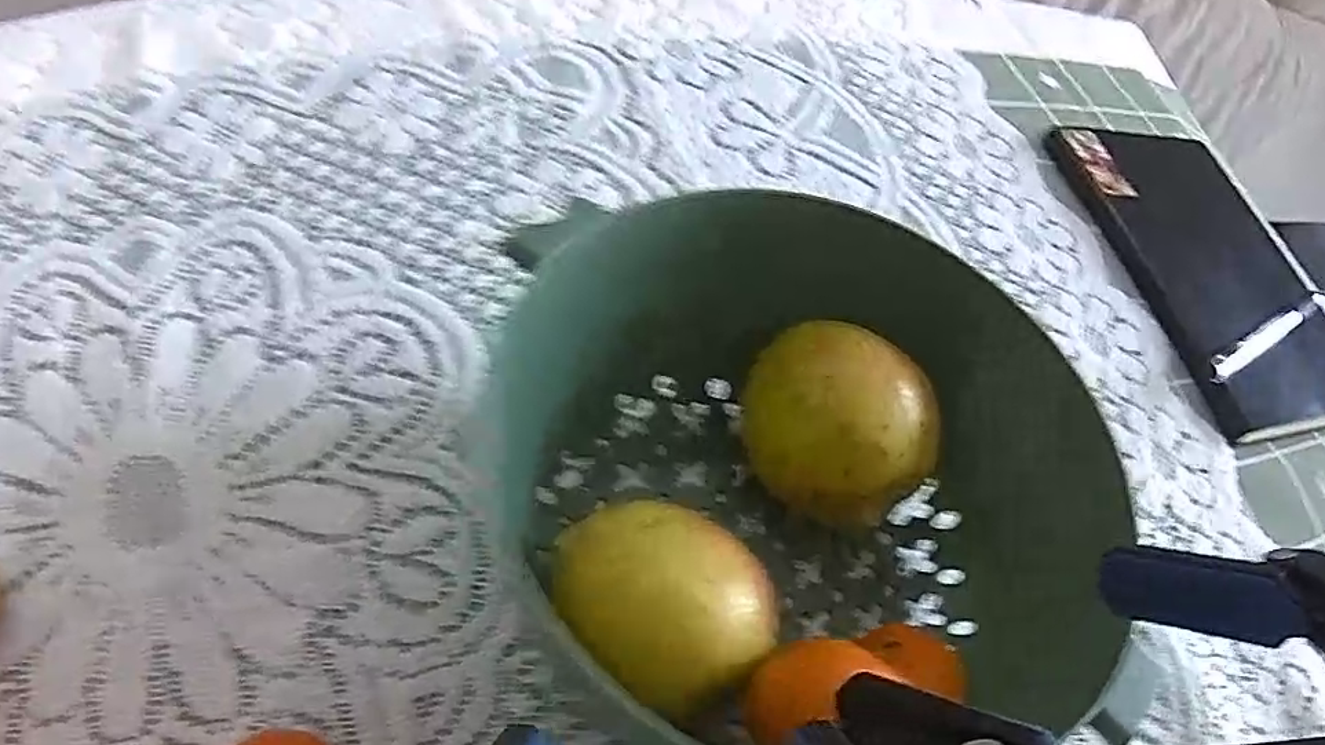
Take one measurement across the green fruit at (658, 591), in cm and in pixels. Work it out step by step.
Actual size ≈ 6.1 cm
Endpoints: (585, 518), (744, 677)
Size in pixels = sqrt((744 - 585)^2 + (677 - 518)^2) = 225 px
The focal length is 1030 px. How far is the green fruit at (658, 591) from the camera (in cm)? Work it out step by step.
Distance = focal length * actual size / size in pixels = 1030 * 6.1 / 225 = 27.9 cm
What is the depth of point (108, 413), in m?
0.31
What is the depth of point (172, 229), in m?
0.36
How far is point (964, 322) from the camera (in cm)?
33.5
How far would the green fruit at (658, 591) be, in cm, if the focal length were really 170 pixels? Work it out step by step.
Distance = focal length * actual size / size in pixels = 170 * 6.1 / 225 = 4.6 cm
